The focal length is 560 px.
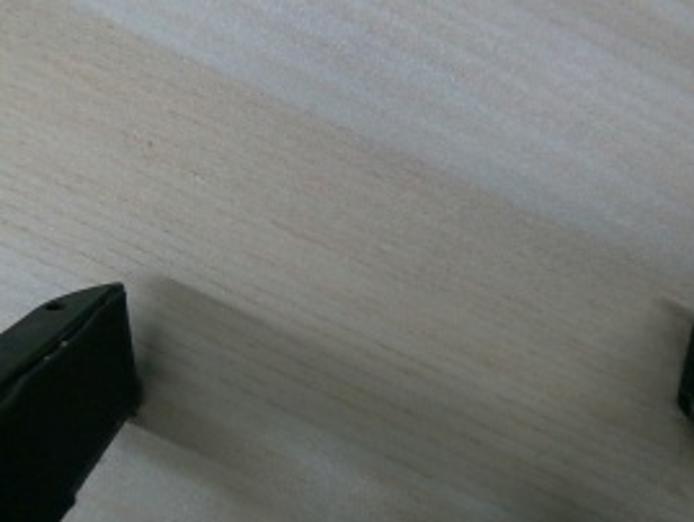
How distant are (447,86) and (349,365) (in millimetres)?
52

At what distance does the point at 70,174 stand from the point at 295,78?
43 millimetres

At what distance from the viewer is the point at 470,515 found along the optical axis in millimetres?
99

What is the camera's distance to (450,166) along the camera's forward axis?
99mm

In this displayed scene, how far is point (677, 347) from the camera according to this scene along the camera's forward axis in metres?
0.10

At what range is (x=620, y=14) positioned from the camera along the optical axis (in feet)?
0.33

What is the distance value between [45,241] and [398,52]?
71mm

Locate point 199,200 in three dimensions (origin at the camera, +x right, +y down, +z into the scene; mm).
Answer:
(-26, -11, 100)

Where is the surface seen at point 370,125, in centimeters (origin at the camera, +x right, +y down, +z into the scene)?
(0.4, -2.4, 10.0)

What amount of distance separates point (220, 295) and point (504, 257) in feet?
0.17

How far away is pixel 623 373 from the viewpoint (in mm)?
99

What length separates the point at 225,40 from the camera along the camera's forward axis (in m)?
0.10

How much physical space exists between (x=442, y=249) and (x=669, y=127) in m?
0.05

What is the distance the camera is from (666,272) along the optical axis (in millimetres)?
99

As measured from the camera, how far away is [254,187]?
99 millimetres

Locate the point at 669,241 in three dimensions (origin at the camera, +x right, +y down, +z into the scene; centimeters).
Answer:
(5.8, -0.3, 9.9)

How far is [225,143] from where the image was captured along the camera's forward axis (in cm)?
10.0

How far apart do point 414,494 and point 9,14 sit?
0.365 ft
